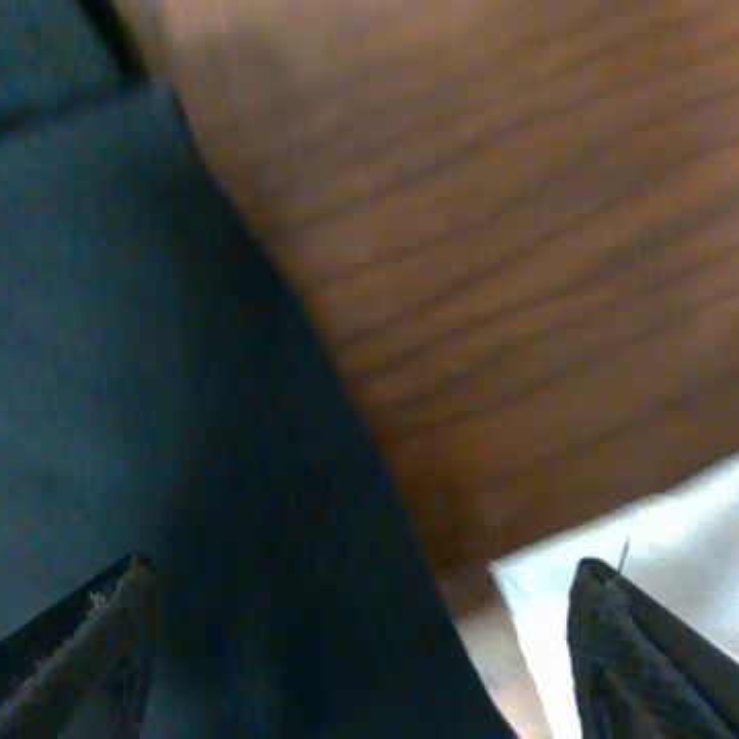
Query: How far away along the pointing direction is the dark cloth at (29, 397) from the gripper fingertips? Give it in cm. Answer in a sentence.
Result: The approach-axis offset between the TCP and the dark cloth at (29, 397) is 3.3 cm.
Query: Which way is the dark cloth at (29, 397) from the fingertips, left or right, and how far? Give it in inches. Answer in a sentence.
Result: Centering the tool tip on the dark cloth at (29, 397) calls for a sideways translation of 2.3 in to the left.
